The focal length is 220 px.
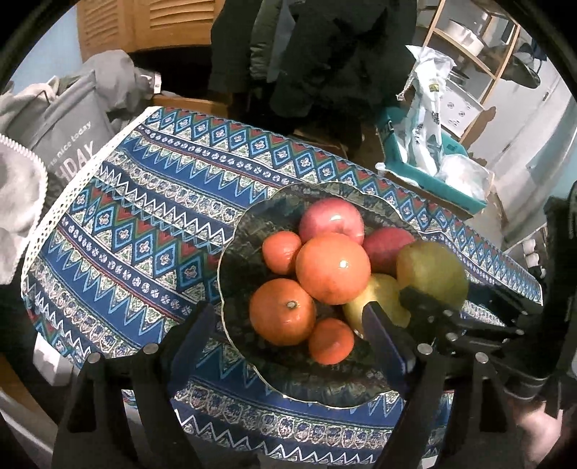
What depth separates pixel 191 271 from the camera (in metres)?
0.23

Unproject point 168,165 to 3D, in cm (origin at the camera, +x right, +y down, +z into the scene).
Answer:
(-17.6, -11.5, 27.9)

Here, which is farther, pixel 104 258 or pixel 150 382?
pixel 104 258

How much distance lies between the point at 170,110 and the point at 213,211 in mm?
239

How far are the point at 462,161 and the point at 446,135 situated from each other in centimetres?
21.0

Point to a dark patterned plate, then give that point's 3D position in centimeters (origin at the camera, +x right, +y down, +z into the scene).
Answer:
[245,231], at (-4.5, -1.3, 23.4)

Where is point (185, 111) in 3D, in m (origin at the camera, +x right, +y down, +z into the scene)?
(-0.181, -0.236, 0.314)

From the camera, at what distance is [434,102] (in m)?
0.34

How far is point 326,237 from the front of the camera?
0.615ft

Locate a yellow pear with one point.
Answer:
[382,299]

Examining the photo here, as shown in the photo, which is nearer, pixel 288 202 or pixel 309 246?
pixel 309 246

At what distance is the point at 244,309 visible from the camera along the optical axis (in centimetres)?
19.4

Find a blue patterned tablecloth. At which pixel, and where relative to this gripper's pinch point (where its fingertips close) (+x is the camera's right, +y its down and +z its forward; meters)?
(144, 223), offset (-0.181, -0.060, 0.108)

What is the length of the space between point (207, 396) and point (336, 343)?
0.14 meters

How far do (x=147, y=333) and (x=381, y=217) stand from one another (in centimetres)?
31.0

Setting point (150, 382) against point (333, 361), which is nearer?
point (150, 382)

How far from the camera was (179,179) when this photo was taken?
0.28 metres

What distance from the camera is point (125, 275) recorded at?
20.5 cm

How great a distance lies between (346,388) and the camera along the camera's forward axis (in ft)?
0.65

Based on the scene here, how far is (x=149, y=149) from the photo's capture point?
278mm
